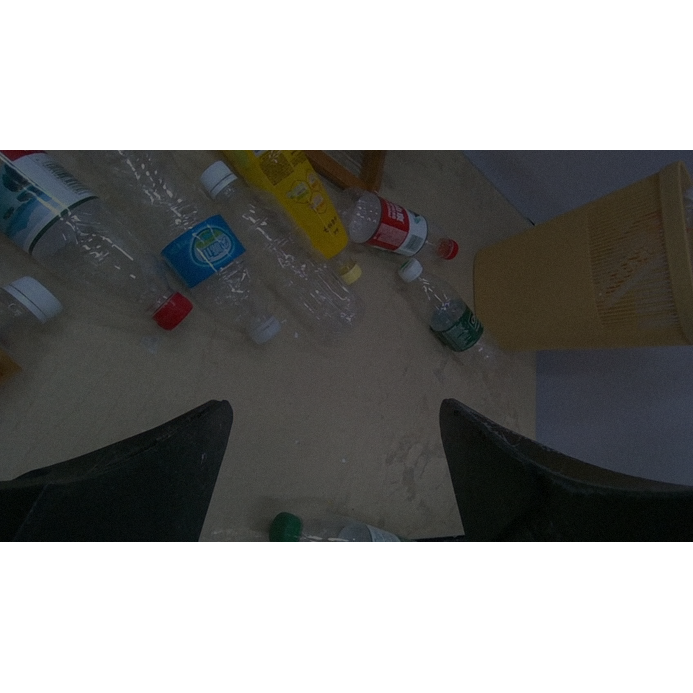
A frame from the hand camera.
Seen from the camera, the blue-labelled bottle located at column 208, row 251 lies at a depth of 29.6 centimetres.
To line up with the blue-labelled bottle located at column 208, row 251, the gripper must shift left.
